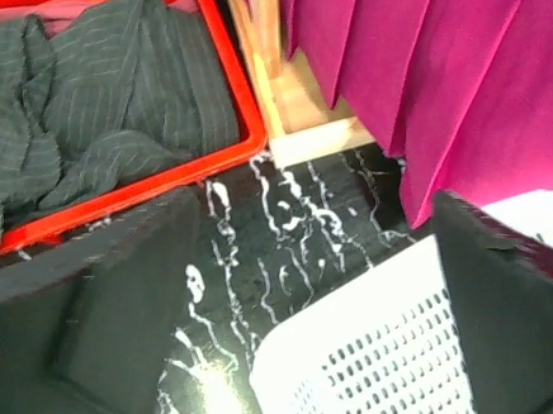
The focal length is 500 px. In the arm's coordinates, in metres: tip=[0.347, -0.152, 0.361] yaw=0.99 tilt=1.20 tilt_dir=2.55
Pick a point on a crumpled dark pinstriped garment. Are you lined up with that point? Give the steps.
Crumpled dark pinstriped garment: at (66, 105)
Where the gripper would land if lowered vertically: (301, 274)
Gap right in the picture ≈ -0.230 m
Gap up in the picture ≈ 0.150 m
Picture right, in the arm's axes = (cos(yaw), sin(yaw)) = (cos(0.99), sin(0.99)) = (0.549, 0.836)
Picture up, in the arm's axes = (-sin(yaw), cos(yaw)) = (-0.836, 0.549)
Move = gap right · picture right + gap up · picture up = -0.230 · (0.549, 0.836) + 0.150 · (-0.836, 0.549) = (-0.252, -0.110) m
Target = tip + move = (0.347, -0.152) + (-0.252, -0.110) = (0.095, -0.262) m
Distance to move = √((-0.252)² + (-0.110)²) = 0.275 m
Lined up (within 0.02 m)? 0.275 ≥ 0.02, so no
